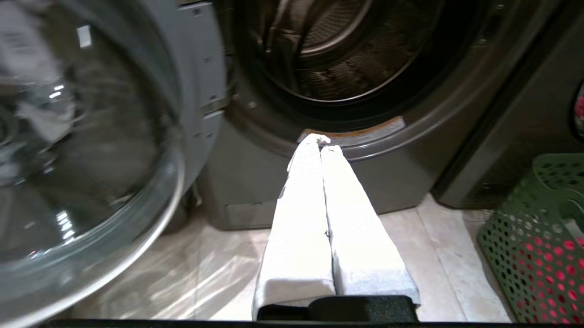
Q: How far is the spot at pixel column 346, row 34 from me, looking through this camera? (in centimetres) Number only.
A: 99.3
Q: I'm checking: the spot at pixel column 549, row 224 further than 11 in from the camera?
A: yes
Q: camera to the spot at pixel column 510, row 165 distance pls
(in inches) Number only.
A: 30.5
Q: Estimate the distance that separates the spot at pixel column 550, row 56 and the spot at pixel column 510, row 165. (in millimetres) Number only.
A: 312
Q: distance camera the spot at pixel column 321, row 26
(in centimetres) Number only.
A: 99.1
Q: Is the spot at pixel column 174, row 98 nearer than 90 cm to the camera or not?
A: yes
